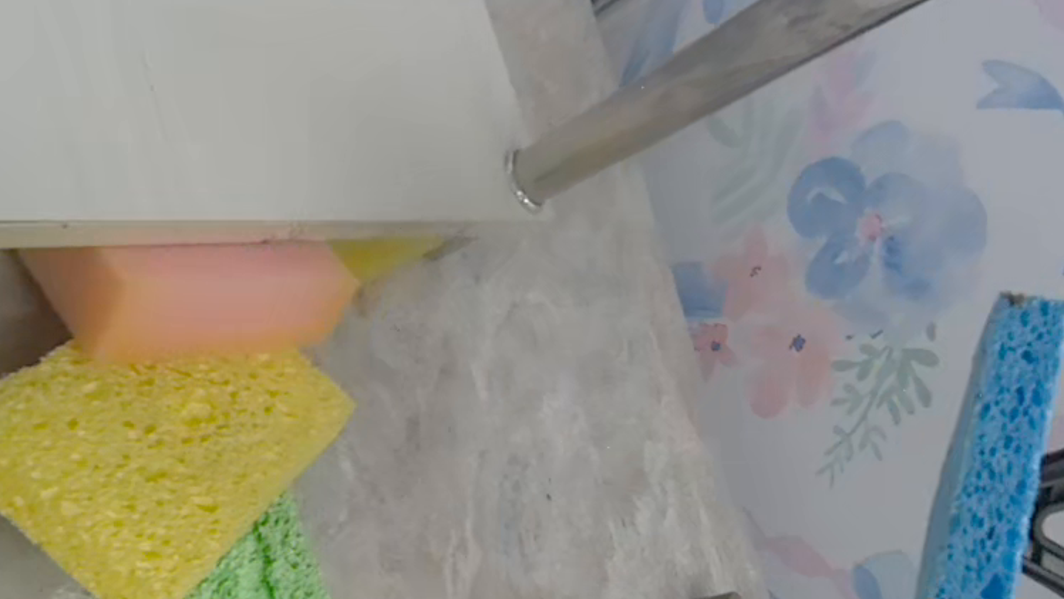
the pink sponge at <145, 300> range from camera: 28.7 centimetres
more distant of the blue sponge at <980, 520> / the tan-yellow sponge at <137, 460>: The tan-yellow sponge
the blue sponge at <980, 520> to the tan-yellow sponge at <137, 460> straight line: 22.1 centimetres
